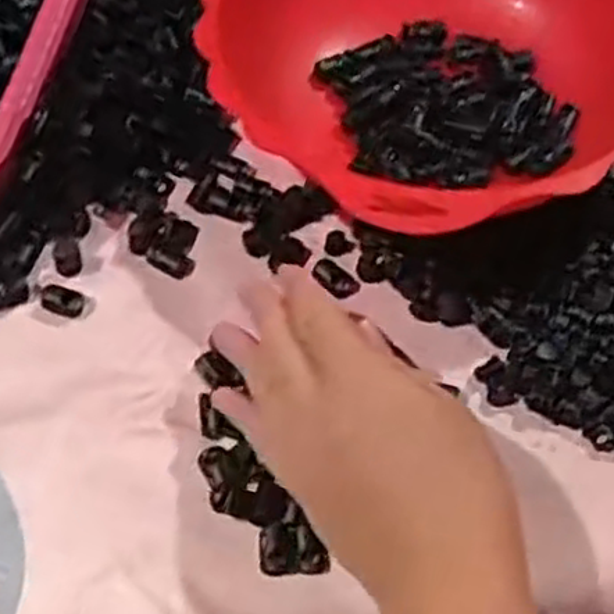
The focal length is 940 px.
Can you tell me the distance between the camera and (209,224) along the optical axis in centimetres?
50.4

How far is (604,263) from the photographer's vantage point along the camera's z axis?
479 millimetres

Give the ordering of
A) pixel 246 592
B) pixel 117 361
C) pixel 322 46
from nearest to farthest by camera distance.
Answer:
pixel 246 592 < pixel 117 361 < pixel 322 46

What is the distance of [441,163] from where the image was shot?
505mm

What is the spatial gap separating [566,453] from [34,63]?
1.033 feet

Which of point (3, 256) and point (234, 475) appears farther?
point (3, 256)

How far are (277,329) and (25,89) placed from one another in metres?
0.173

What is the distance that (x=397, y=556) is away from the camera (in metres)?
0.327

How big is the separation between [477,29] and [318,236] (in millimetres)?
170

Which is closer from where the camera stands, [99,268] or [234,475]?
[234,475]

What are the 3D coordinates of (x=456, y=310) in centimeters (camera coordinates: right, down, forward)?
(7.4, 0.2, 46.5)

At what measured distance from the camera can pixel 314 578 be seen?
1.349 feet

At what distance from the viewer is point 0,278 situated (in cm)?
48.2

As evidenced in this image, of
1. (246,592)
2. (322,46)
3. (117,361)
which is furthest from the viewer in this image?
(322,46)

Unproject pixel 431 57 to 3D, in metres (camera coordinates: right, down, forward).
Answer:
(0.074, -0.148, 0.556)

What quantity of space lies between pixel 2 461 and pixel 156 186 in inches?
6.68

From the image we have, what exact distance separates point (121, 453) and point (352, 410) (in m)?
0.136

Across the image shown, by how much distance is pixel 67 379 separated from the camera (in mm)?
464

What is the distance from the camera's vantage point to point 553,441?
1.436 feet

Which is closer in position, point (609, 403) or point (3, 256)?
point (609, 403)

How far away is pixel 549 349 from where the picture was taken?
44.7 cm

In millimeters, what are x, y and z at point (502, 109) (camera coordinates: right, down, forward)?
(108, -110, 517)

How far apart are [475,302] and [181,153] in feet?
0.607
